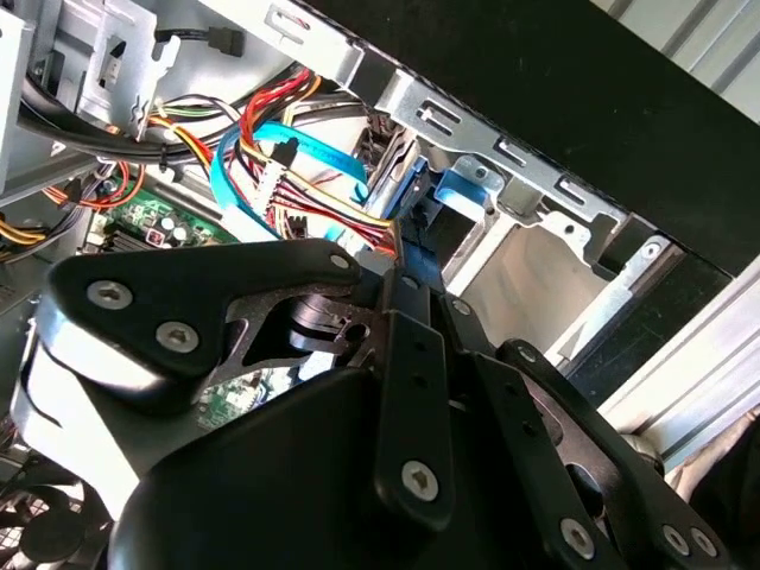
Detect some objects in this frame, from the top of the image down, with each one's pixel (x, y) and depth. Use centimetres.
- black cable: [163, 36]; 23.2 cm
- black cable connector: [229, 42]; 27.5 cm
- black cable: [336, 97]; 22.6 cm
- black cable: [346, 111]; 23.0 cm
- black cable: [42, 115]; 20.2 cm
- black cable connector: [73, 190]; 26.9 cm
- blue plastic latch: [454, 191]; 14.7 cm
- open metal computer case: [594, 202]; 14.2 cm
- green circuit board: [150, 220]; 31.5 cm
- green circuit board: [221, 404]; 38.9 cm
- black cooling fan: [42, 525]; 32.1 cm

